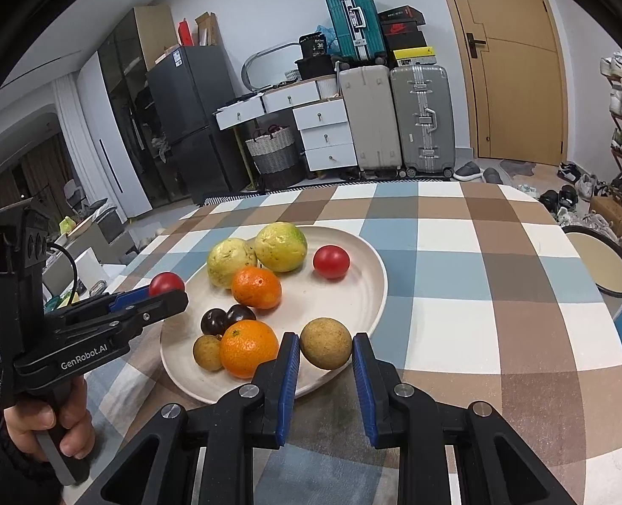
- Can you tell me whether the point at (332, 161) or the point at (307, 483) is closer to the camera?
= point at (307, 483)
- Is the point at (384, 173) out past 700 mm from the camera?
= yes
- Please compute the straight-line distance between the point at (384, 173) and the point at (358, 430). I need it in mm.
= 1706
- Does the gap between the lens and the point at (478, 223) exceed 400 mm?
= no
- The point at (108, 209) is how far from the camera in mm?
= 1391
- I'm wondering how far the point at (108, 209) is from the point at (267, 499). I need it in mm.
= 1947
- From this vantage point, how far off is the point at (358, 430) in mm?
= 120
